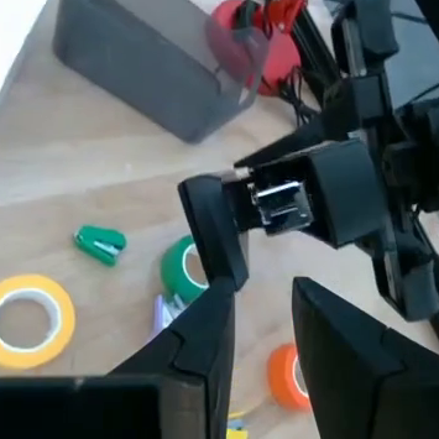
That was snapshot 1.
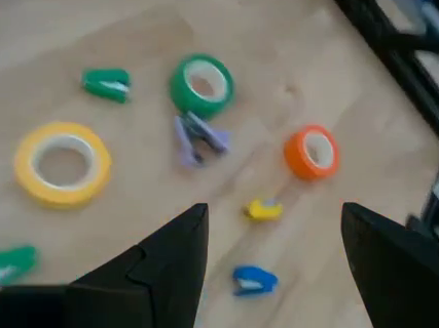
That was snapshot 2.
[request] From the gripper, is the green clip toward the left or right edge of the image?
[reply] left
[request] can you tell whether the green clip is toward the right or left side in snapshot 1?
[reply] left
